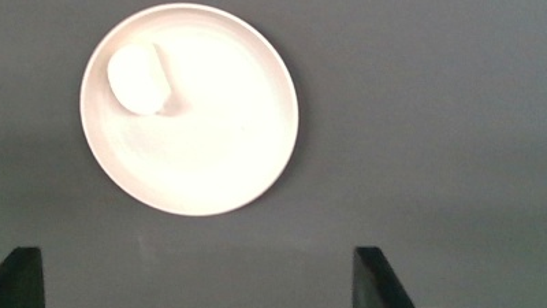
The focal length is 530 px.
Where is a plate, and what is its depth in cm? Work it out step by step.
Location: (198, 158)
Edges: (110, 31), (267, 188)
Size in pixels = √((267 - 110)² + (188 - 31)²) = 222 px
Actual size ≈ 19.6 cm
Depth = focal length · actual size / size in pixels = 530 · 19.6 / 222 = 46.8 cm
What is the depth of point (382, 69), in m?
0.465
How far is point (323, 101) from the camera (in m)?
0.479
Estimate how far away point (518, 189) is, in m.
0.476
